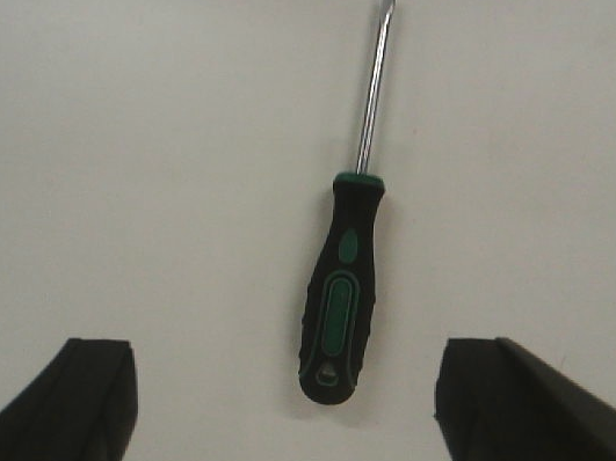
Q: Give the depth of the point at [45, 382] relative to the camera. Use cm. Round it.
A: It's roughly 9 centimeters from the lens.
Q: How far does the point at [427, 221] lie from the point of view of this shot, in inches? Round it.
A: About 12 inches from the camera.
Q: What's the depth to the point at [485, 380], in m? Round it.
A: Maybe 0.10 meters.
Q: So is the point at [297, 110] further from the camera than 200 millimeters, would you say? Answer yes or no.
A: Yes.
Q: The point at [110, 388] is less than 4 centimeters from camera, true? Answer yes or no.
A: No.
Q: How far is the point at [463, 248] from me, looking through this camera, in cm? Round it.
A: Close to 30 centimeters.
